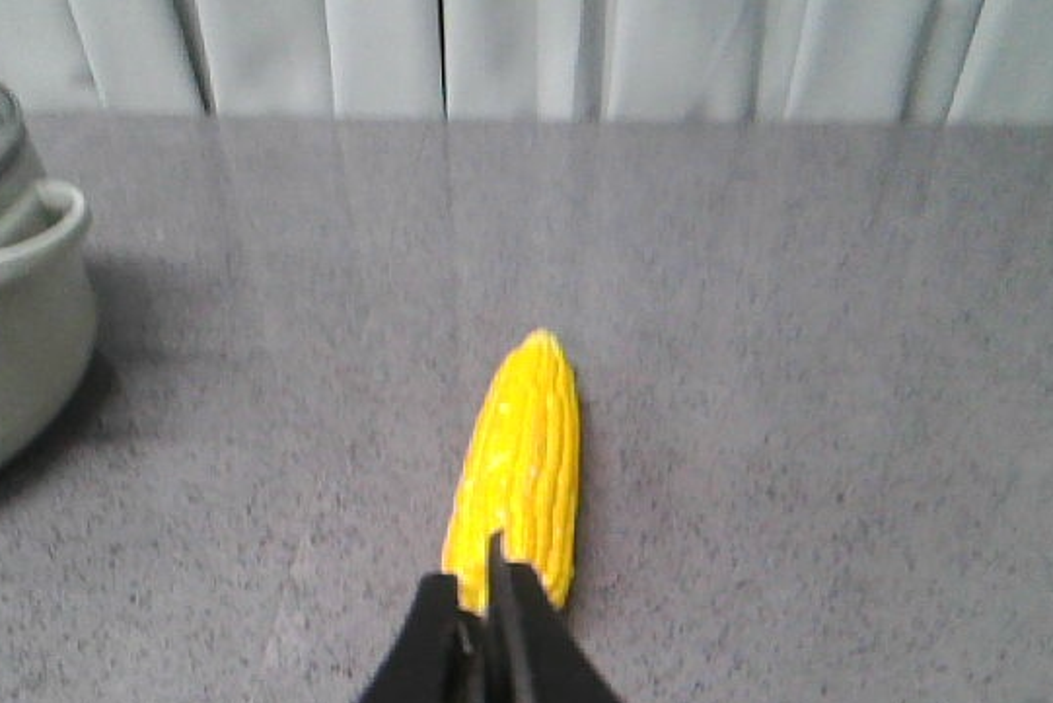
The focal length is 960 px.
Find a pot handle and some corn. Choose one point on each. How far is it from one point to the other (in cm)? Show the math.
Pot handle: at (12, 248), depth ≈ 38.3 cm
Corn: at (522, 462), depth ≈ 38.8 cm
Gap in the image plane ≈ 22.0 cm
Depth gap = 38.8 - 38.3 = 0.5 cm
Straight-line distance = √(gap in the image plane² + depth gap²) = √(22.0² + 0.5²) = 22.0 cm
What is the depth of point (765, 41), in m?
0.719
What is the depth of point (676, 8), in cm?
70.5
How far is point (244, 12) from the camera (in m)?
0.736
